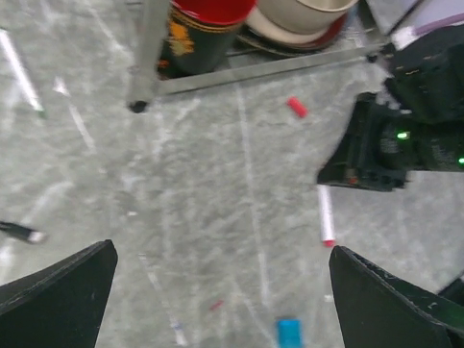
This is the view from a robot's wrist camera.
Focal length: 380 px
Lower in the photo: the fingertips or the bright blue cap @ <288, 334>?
the bright blue cap @ <288, 334>

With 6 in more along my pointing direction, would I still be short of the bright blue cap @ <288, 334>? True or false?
false

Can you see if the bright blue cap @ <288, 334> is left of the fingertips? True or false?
false

